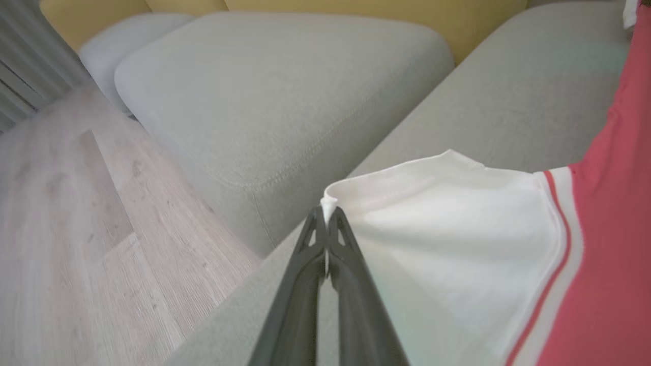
Roughly how much farther back than point (224, 189) is point (122, 87)?
Answer: 0.419m
Say the depth of point (385, 114).
Answer: 0.415m
If I'm looking through this camera, how far away is point (512, 190)?
Answer: 0.185m
